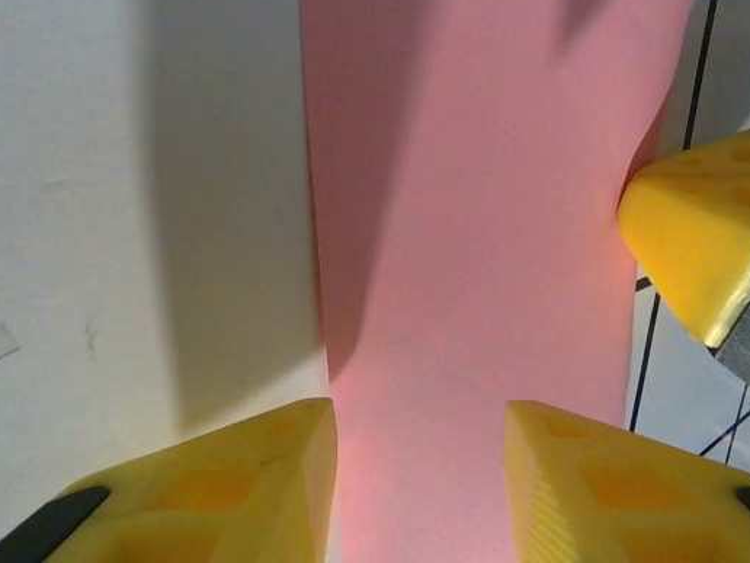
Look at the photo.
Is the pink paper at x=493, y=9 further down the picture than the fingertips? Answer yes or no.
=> No.
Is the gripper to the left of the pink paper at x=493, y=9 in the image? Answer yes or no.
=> yes
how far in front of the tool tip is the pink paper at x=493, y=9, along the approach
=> Approximately 39 mm.
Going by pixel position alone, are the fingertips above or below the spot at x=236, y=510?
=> Above.
